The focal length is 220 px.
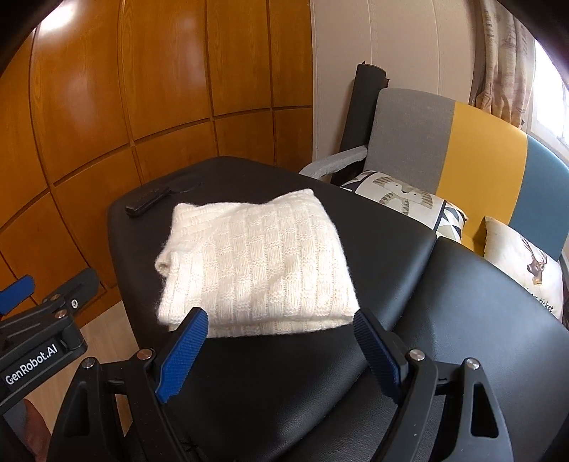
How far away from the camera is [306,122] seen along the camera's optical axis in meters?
1.334

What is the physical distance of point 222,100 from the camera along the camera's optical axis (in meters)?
0.891

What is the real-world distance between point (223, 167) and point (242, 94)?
23.98 inches

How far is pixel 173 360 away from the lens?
0.248ft

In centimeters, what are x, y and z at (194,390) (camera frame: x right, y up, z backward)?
(-8.1, -13.4, -16.6)

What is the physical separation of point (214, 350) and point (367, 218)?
0.341 meters

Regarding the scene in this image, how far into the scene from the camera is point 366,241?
336 millimetres

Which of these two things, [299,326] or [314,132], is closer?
[299,326]

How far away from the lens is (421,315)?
0.231 meters

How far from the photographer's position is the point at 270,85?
1.011 metres

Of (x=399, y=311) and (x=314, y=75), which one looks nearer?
(x=399, y=311)

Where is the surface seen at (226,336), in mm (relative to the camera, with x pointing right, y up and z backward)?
(-55, -91, -209)

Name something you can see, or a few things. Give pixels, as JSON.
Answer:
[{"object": "black table", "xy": [463, 320]}]

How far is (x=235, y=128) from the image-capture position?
3.380 feet

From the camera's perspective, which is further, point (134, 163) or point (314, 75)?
point (314, 75)

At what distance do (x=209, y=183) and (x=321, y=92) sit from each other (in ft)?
4.102

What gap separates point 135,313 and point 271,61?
135.8 centimetres

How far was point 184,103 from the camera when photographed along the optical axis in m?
0.779
